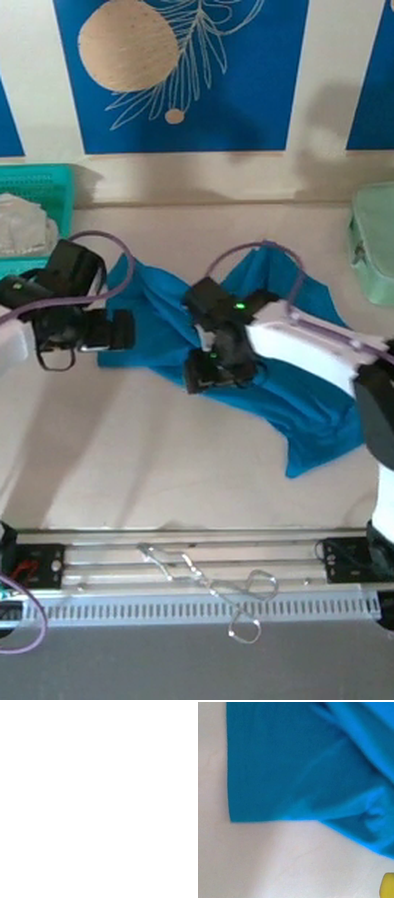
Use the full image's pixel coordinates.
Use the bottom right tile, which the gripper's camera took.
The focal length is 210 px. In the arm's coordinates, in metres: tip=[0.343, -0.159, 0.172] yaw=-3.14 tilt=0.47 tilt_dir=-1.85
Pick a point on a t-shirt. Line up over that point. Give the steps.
T-shirt: at (324, 768)
Going straight down, the gripper lands at: (255, 837)
Offset right in the picture ≈ 0.080 m
Offset up in the picture ≈ 0.077 m
Picture right, in the arm's axes = (cos(yaw), sin(yaw)) = (cos(-3.14), sin(-3.14)) = (-1.000, -0.002)
Picture up, in the arm's axes = (-sin(yaw), cos(yaw)) = (0.002, -1.000)
Move = offset right × picture right + offset up × picture up = 0.080 × (-1.000, -0.002) + 0.077 × (0.002, -1.000) = (-0.080, -0.077) m
Goal = tip + move = (0.343, -0.159) + (-0.080, -0.077) = (0.263, -0.236) m
Distance to move = √((-0.080)² + (-0.077)²) = 0.111 m
Lined up before the move (within 0.02 m)? 0.111 ≥ 0.02, so no
